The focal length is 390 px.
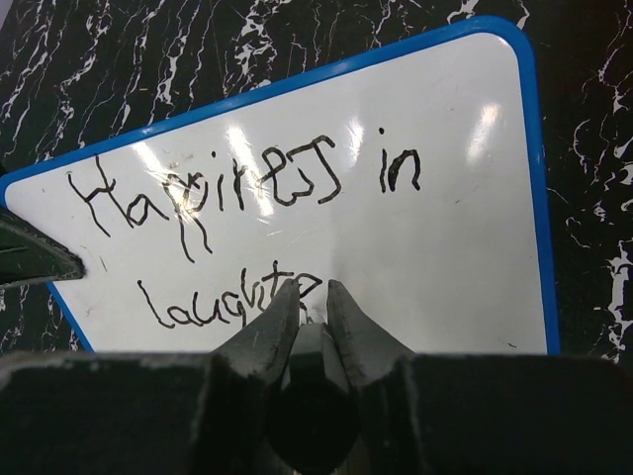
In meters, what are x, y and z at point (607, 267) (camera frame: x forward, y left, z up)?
(0.241, -0.181, -0.016)

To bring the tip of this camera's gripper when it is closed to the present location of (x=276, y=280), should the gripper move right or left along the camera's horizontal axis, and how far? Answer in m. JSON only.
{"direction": "left", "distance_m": 0.023}

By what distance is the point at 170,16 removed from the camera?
18.37 inches

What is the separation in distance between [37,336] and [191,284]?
11.37 inches

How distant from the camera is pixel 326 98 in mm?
172

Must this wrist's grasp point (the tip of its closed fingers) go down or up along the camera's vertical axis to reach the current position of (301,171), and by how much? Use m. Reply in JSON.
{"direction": "up", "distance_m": 0.053}

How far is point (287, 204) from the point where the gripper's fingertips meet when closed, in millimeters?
63

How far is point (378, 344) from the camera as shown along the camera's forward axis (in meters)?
0.086

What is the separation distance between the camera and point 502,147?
163 mm

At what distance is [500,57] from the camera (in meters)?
0.150

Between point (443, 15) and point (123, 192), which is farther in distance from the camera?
point (443, 15)

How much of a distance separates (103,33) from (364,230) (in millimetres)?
520

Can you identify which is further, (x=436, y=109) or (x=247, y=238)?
(x=247, y=238)

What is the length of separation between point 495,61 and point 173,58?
1.320 feet

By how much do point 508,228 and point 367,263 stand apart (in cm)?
6.8

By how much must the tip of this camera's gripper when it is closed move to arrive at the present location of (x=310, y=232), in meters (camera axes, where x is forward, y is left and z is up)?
(0.051, 0.003, 0.024)

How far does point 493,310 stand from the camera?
0.193 meters

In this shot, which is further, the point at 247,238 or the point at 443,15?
the point at 443,15

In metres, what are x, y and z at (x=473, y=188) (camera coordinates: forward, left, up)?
(0.172, -0.068, 0.024)

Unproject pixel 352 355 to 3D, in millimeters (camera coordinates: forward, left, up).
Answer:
(79, -7, -23)

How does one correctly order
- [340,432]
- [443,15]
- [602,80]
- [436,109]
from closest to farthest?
[340,432] → [436,109] → [602,80] → [443,15]

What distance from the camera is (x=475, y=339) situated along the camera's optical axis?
0.202m

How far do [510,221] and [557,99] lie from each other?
166mm

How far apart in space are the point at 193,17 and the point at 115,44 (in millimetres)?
123

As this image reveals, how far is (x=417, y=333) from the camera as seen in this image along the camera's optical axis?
0.208m

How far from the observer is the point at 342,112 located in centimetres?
17.3

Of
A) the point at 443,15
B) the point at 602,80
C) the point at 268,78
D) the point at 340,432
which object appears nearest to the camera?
the point at 340,432
